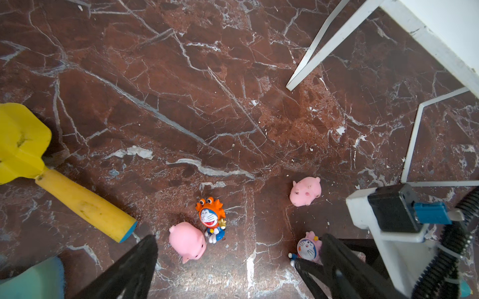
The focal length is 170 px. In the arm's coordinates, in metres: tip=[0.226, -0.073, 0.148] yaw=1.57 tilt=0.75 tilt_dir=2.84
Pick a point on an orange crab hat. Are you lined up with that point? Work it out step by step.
Orange crab hat: pixel (211, 220)
Spot straight below the gripper: (211, 218)
Offset right in the picture ~ -0.001 m
Offset up in the picture ~ -0.002 m
Picture right, in the arm's axes = (cos(yaw), sin(yaw)) = (cos(1.57), sin(1.57)) = (0.001, 1.000)
Picture up, in the arm's axes = (-sin(yaw), cos(yaw)) = (-1.000, 0.001)
Move = offset right * picture right + offset up * picture up = -0.001 * (0.001, 1.000) + (-0.002) * (-1.000, 0.001) = (0.002, -0.001) m
New position = tip + move = (0.226, -0.073) + (0.002, -0.001) = (0.228, -0.074) m
Length of the move = sqrt(0.002**2 + (-0.001)**2) = 0.002 m
Lined up (within 0.02 m)? 0.002 < 0.02, so yes
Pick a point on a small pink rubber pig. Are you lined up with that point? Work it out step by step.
Small pink rubber pig: pixel (187, 242)
Spot straight below the gripper: (211, 218)
Offset right in the picture ~ -0.027 m
Offset up in the picture ~ -0.024 m
Picture right, in the arm's axes = (cos(yaw), sin(yaw)) = (cos(1.57), sin(1.57)) = (0.001, 1.000)
Picture up, in the arm's axes = (-sin(yaw), cos(yaw)) = (-1.000, 0.001)
Move = offset right * picture right + offset up * picture up = -0.027 * (0.001, 1.000) + (-0.024) * (-1.000, 0.001) = (0.024, -0.027) m
New position = tip + move = (0.226, -0.073) + (0.024, -0.027) = (0.250, -0.100) m
Length of the move = sqrt(0.024**2 + (-0.027)**2) = 0.036 m
Lined up (within 0.02 m)? 0.036 >= 0.02, so no
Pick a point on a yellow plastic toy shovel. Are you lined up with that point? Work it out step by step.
Yellow plastic toy shovel: pixel (52, 178)
Spot straight below the gripper: (211, 218)
Offset right in the picture ~ -0.164 m
Offset up in the picture ~ 0.042 m
Picture right, in the arm's axes = (cos(yaw), sin(yaw)) = (cos(1.57), sin(1.57)) = (0.001, 1.000)
Picture up, in the arm's axes = (-sin(yaw), cos(yaw)) = (-1.000, 0.001)
Move = offset right * picture right + offset up * picture up = -0.164 * (0.001, 1.000) + 0.042 * (-1.000, 0.001) = (-0.042, -0.164) m
New position = tip + move = (0.226, -0.073) + (-0.042, -0.164) = (0.184, -0.237) m
Length of the move = sqrt((-0.042)**2 + (-0.164)**2) = 0.169 m
Lined up (within 0.02 m)? 0.169 >= 0.02, so no
